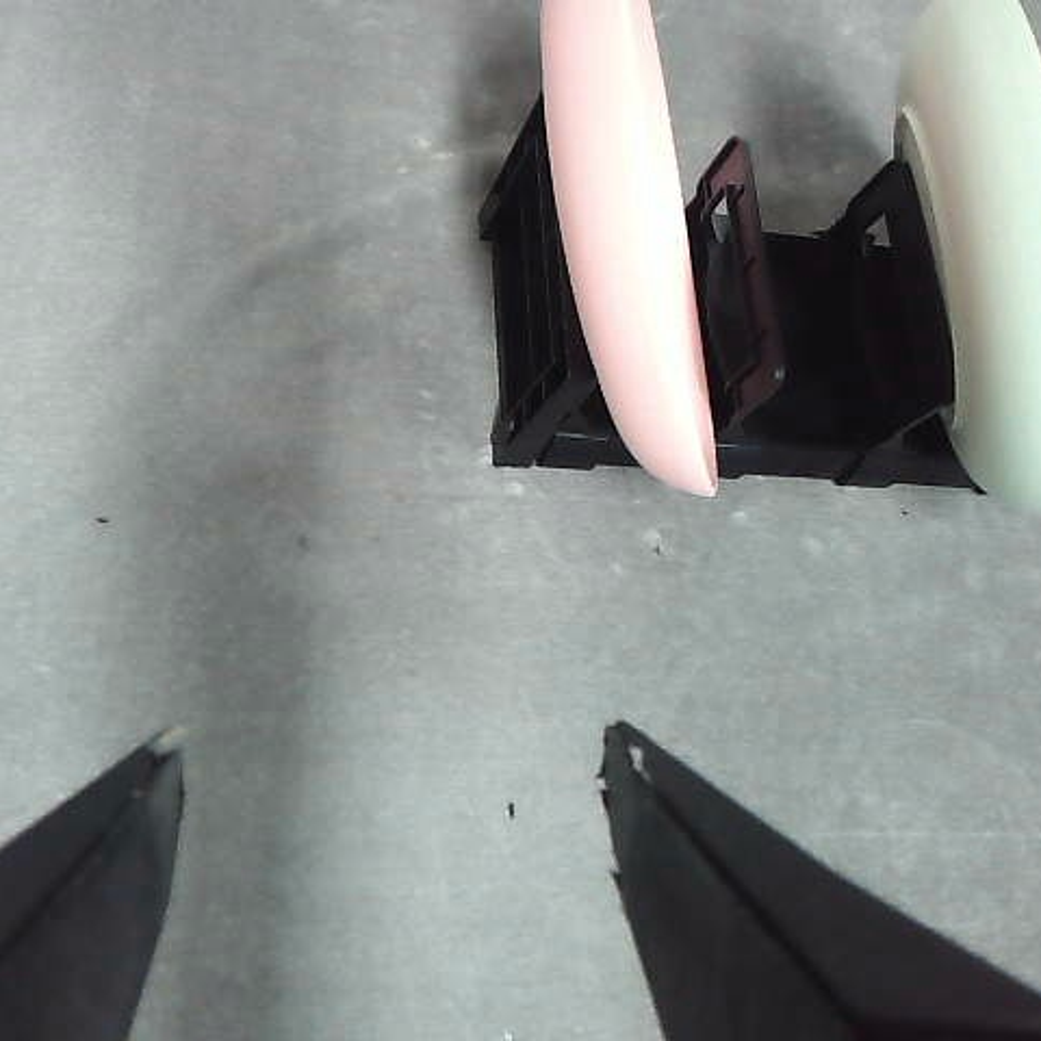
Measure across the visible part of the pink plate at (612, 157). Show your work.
Physical size ≈ 3.3 cm
Edge pixels: (568, 256), (686, 240)
Size in pixels = √((686 − 568)² + (256 − 240)²) = 119 px
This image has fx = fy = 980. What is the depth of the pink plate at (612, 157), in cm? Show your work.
Depth = focal length × physical size / size in pixels = 980 × 3.3 / 119 = 27.2 cm
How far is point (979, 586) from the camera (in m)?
0.425
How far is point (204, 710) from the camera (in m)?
0.342
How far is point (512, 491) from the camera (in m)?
0.395
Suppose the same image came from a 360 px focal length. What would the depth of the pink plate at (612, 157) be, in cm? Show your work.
Depth = focal length × physical size / size in pixels = 360 × 3.3 / 119 = 10.0 cm
